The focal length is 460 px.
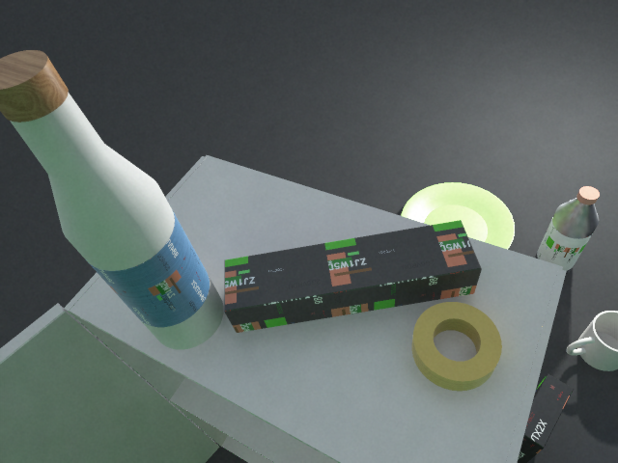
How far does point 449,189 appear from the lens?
3.427 ft

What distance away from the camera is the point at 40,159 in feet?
0.74

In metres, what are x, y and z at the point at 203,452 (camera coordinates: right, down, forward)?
(-0.171, 0.359, 0.744)

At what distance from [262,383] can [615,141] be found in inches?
44.30

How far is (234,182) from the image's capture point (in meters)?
0.47

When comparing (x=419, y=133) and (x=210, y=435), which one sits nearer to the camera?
(x=210, y=435)

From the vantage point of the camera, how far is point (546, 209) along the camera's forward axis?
1.00 meters

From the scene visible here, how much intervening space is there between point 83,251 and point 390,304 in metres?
0.22

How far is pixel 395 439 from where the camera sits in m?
0.30

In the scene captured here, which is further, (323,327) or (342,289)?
(323,327)

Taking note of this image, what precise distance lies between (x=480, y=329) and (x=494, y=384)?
0.04 metres

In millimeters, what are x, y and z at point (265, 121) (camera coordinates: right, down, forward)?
(-125, -315, 1310)

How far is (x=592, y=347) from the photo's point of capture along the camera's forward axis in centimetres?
76.0

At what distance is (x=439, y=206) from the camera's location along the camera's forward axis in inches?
40.77

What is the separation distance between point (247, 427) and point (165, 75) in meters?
1.29

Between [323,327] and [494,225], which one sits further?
[494,225]

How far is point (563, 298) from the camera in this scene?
86.9 cm
